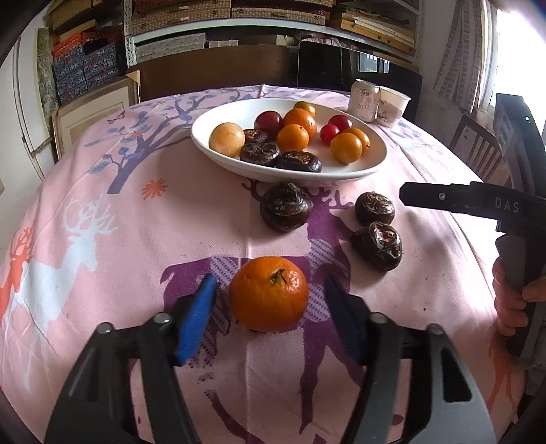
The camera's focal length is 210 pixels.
[INFO] lens-to-white bowl at pixel (212, 147) distance (mm): 195
[INFO] the tangerine at pixel (269, 294) width (mm): 44
[INFO] farther target (the pink tablecloth at pixel (102, 246), the tangerine at pixel (269, 294)): pink tablecloth
